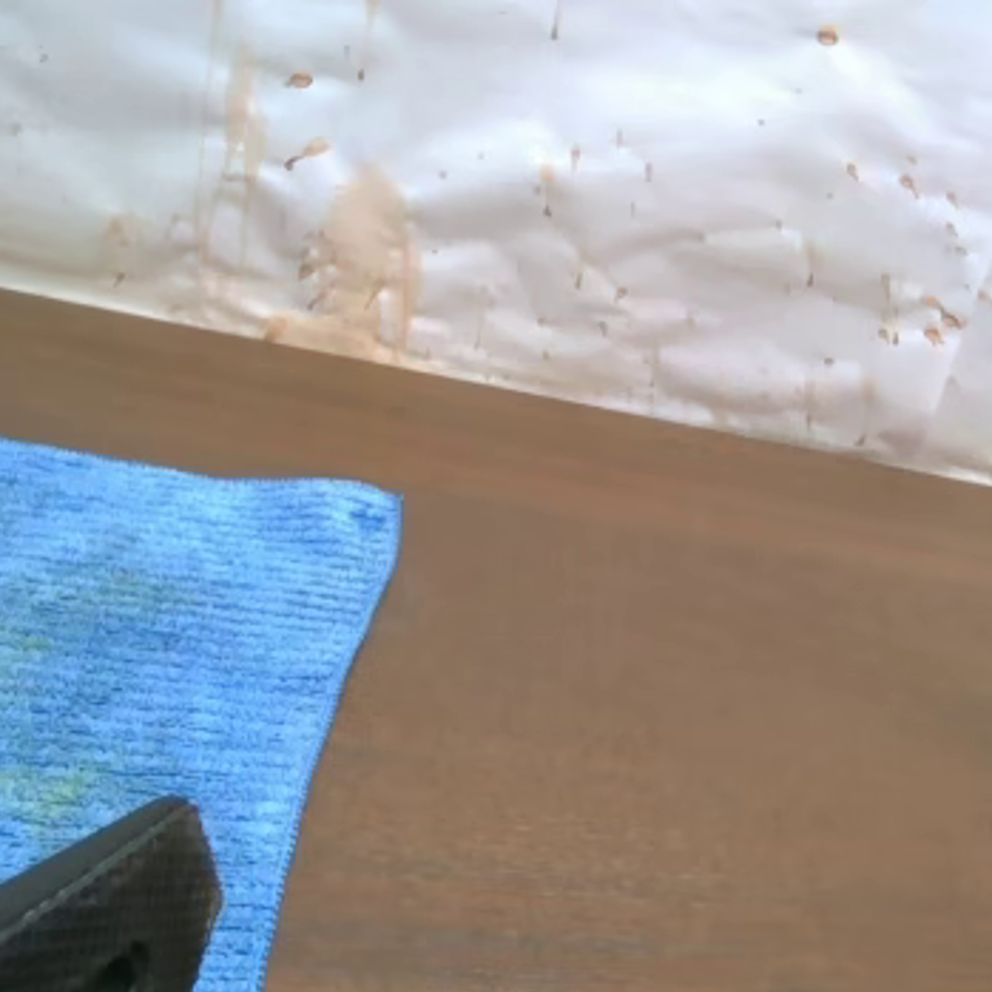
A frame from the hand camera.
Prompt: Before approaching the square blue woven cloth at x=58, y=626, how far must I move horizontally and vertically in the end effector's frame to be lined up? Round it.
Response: 23 cm to the left and 11 cm down

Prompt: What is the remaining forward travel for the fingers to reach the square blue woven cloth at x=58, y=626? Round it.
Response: 20 cm

